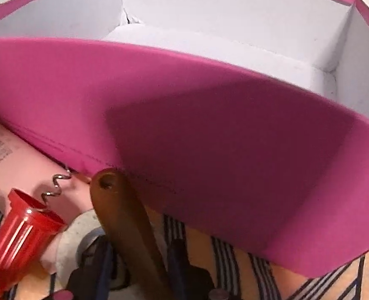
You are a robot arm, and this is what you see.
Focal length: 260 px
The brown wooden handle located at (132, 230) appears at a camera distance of 10.8 centimeters.
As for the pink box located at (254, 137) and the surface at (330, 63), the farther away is the surface at (330, 63).
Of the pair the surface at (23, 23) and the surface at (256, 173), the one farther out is the surface at (23, 23).
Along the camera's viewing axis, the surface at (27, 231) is 10.3 centimeters out.
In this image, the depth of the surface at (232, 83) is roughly 6.7 centimeters.
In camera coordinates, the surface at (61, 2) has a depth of 22.0 centimeters.
